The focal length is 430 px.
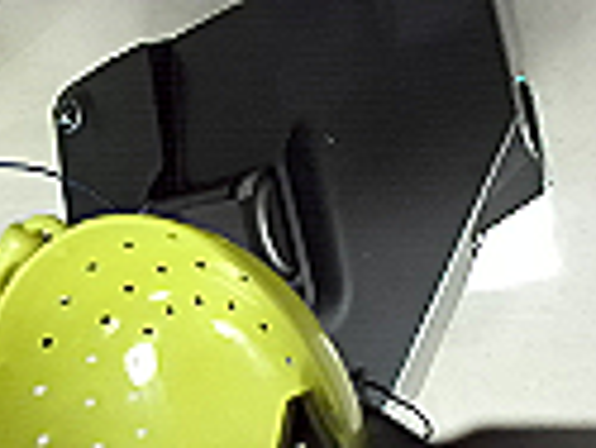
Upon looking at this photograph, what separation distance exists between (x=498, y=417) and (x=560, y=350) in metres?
0.146

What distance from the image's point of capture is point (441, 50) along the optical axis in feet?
1.404

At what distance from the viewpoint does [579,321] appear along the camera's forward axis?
2.217 feet

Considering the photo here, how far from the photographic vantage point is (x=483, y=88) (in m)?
0.411

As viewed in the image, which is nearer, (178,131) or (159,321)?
(159,321)

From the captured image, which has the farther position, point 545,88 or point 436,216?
point 545,88

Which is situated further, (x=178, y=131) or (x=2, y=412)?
(x=178, y=131)

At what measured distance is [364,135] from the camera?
45.2 centimetres

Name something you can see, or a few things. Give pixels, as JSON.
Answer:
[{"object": "yellow-green bowl", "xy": [150, 345]}]

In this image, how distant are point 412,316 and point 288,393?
290 mm

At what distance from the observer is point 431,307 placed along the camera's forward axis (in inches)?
16.62

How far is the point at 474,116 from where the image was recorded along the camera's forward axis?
1.356 feet

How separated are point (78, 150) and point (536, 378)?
80.5 centimetres

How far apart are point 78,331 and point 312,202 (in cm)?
32.3

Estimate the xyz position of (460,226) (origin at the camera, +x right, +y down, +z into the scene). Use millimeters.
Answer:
(149, 2, 414)

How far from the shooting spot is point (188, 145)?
0.614 metres

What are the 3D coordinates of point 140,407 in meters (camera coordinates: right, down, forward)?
(-0.061, 0.071, 0.161)

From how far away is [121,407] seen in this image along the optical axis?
0.160 m
